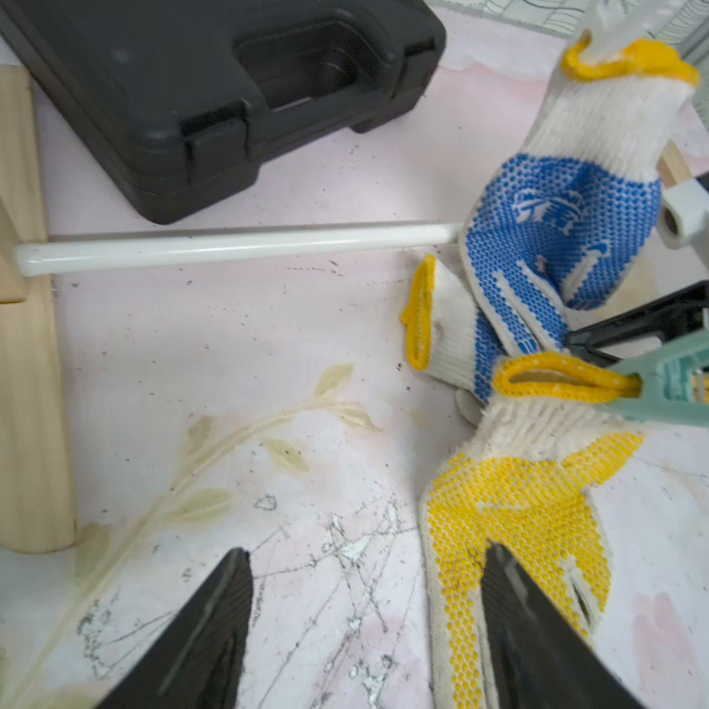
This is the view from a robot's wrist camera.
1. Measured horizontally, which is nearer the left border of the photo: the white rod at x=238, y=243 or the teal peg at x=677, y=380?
the white rod
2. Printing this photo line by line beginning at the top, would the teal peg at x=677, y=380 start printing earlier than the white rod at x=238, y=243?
no
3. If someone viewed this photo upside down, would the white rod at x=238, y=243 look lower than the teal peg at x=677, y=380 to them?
yes
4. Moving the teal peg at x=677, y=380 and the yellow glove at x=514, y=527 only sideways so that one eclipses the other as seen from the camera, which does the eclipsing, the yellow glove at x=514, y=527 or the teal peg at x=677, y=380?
the teal peg
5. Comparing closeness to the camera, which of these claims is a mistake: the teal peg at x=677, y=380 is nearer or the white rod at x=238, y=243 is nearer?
the white rod is nearer
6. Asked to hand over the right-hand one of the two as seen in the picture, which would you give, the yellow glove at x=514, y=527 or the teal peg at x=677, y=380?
the teal peg
